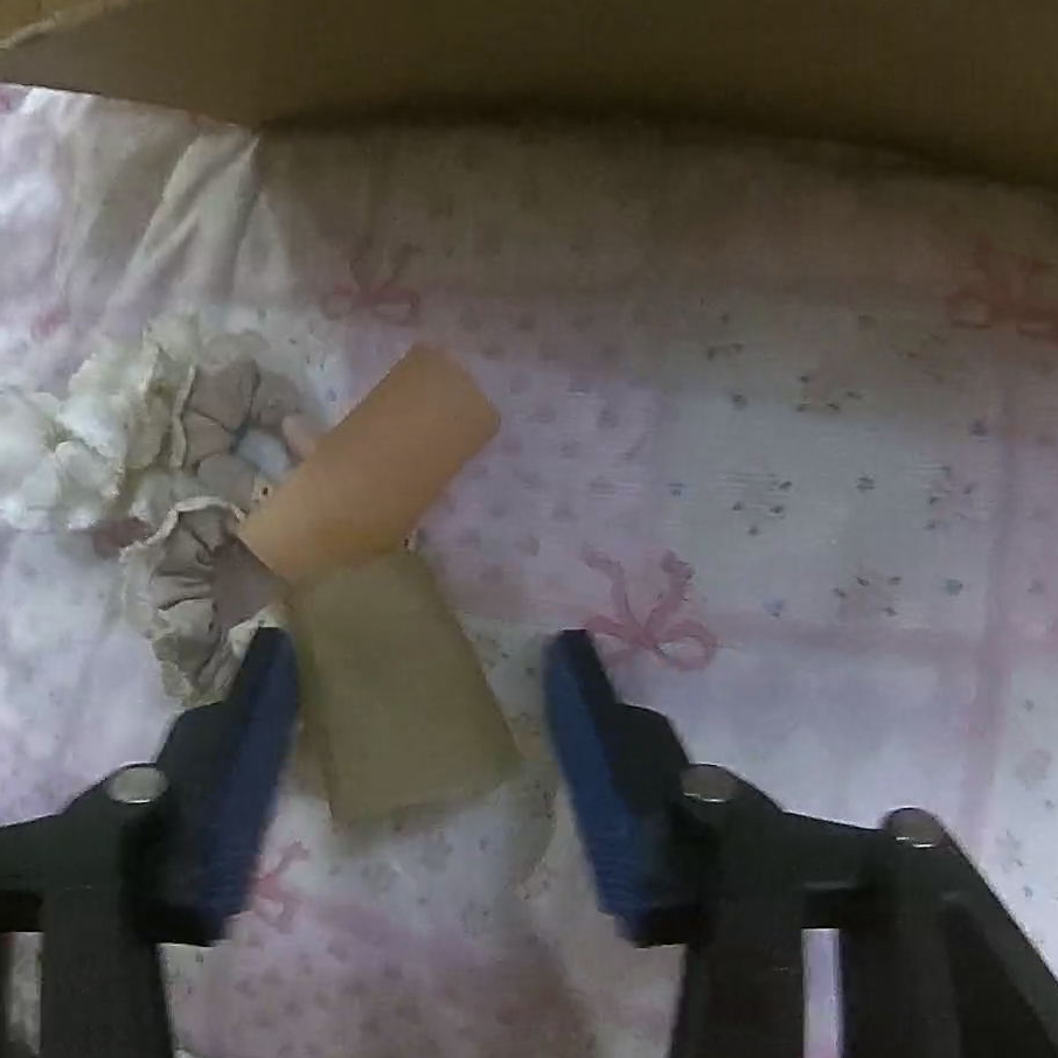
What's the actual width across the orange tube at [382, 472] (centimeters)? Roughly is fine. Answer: I'd put it at 2cm.
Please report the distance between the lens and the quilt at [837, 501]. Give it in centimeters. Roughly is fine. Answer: That's 11cm.
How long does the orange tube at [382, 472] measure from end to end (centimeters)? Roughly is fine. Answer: 5cm end to end.
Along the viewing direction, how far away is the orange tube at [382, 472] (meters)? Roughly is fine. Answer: 0.13m from the camera.
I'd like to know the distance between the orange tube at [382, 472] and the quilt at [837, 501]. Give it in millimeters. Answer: Around 80mm.
